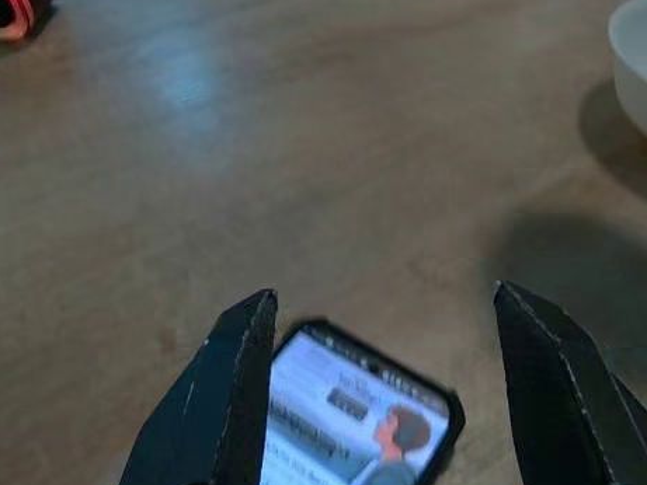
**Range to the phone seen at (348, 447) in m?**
0.198

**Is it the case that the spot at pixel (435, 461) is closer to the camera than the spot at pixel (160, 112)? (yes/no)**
Yes

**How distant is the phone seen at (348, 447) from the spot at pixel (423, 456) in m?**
0.025

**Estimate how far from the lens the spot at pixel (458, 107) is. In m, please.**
0.343

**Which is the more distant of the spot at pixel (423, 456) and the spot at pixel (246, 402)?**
spot at pixel (423, 456)

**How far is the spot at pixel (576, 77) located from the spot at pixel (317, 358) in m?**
0.261

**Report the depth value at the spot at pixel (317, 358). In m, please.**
0.224

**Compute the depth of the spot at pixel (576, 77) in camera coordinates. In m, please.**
0.361

